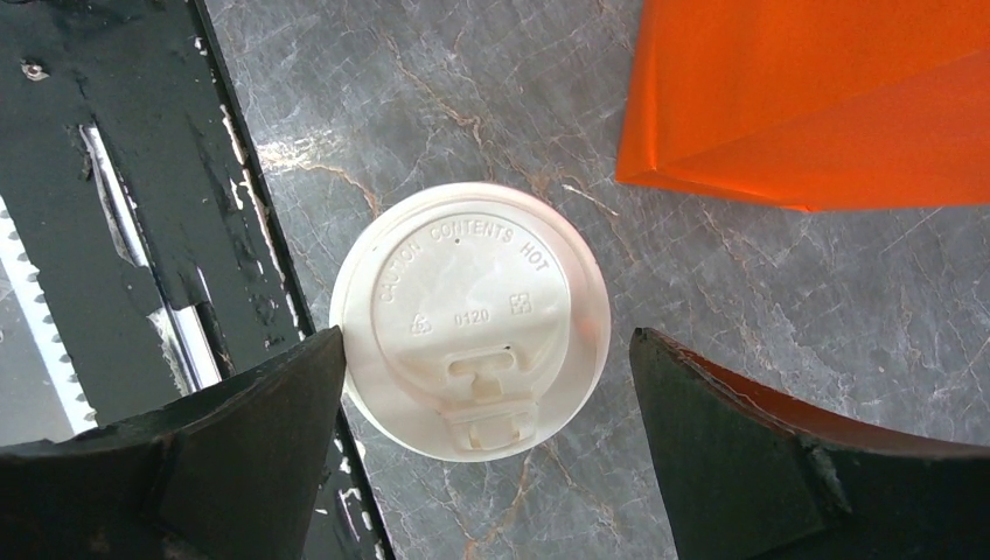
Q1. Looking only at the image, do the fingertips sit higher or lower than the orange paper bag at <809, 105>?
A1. lower

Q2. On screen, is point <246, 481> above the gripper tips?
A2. no

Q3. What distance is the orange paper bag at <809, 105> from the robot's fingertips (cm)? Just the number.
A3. 10.1

